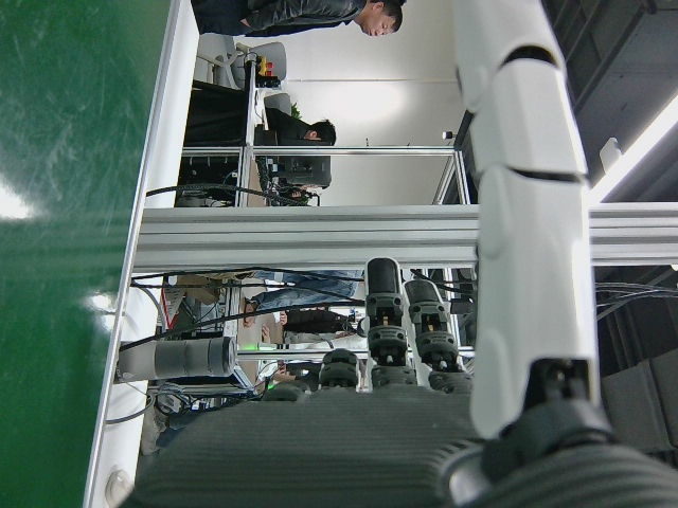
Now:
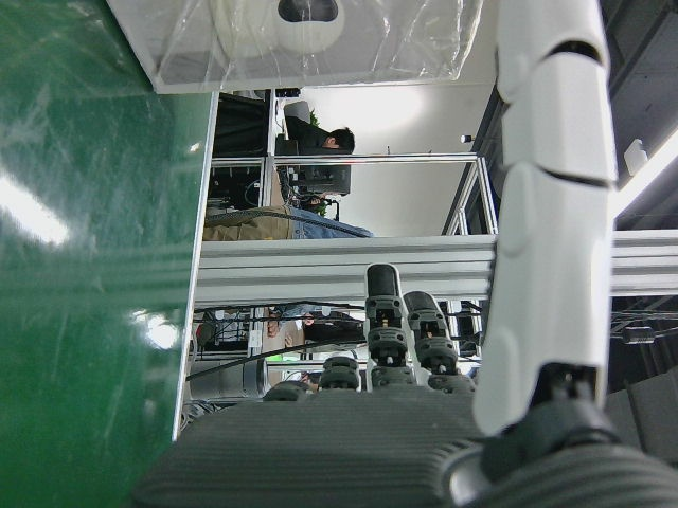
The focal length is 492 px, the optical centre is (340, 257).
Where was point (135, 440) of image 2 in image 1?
[58, 366]
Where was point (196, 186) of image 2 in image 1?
[140, 140]
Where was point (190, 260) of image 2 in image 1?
[131, 211]
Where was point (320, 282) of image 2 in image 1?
[273, 247]
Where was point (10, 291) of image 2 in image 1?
out of view
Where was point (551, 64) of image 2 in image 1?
moved
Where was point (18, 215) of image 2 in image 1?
out of view
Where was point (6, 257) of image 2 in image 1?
out of view
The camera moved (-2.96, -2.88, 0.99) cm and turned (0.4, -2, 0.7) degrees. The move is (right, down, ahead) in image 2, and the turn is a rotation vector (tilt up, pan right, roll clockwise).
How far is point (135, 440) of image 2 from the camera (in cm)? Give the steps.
Same point in image 1: (58, 366)
Lens distortion: small
Corrected for the turn = (58, 366) rotated by (-0.4, 2, -0.7) degrees = (81, 371)
Shift in y = 371 − 440 = -69 px
Pixels from centre = 371 − 257 = 114 px
Depth = (focal length × move down − pixels from centre × move ahead) ÷ shift = (492 × (-2.88) − 114 × 0.99) ÷ (-69) = (-1416.96 − 112.86) ÷ (-69) = -1529.82 ÷ (-69) = 22.2 cm
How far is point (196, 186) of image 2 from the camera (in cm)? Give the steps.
Same point in image 1: (140, 140)
Lens distortion: small
Corrected for the turn = (140, 140) rotated by (-0.4, 2, -0.7) degrees = (159, 147)
Shift in y = 147 − 186 = -39 px
Pixels from centre = 147 − 257 = -110 px
Depth = (focal length × move down − pixels from centre × move ahead) ÷ shift = (492 × (-2.88) − (-110) × 0.99) ÷ (-39) = (-1416.96 − (-108.9)) ÷ (-39) = -1308.06 ÷ (-39) = 33.5 cm
